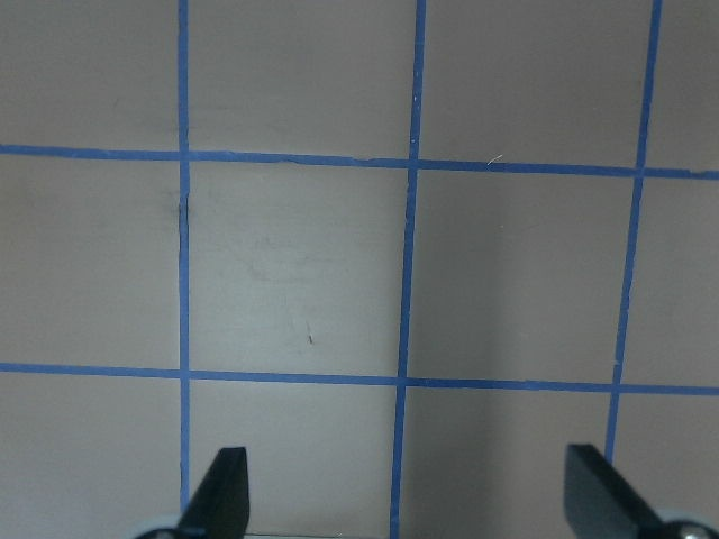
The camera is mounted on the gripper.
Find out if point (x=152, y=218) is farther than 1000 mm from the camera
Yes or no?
No.
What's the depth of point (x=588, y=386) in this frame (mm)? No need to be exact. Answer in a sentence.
Its depth is about 578 mm.
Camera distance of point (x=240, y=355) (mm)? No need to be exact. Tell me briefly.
Depth: 570 mm.
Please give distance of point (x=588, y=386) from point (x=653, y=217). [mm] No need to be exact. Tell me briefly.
About 198 mm.
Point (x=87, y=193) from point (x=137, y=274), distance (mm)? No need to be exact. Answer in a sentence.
It comes to 99 mm.
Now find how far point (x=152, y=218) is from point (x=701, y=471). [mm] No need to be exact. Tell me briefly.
Around 677 mm, point to point.
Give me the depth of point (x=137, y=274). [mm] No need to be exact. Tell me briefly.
Around 558 mm.
